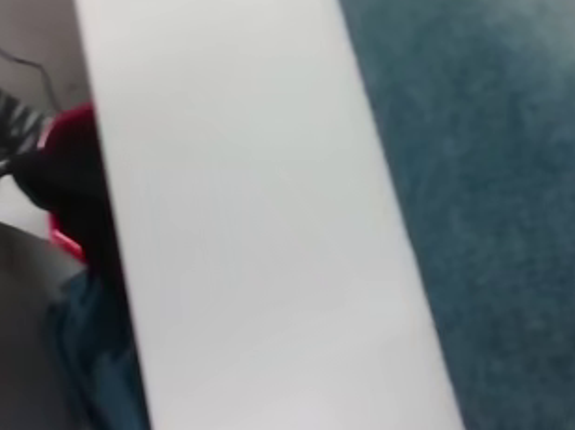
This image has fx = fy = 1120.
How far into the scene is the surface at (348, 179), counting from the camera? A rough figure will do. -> ~25 cm
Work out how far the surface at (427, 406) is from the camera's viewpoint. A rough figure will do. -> ~23 cm
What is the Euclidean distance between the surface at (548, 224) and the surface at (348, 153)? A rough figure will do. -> ~5 cm
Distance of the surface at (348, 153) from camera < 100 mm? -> no
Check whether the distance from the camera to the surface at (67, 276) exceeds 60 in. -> no
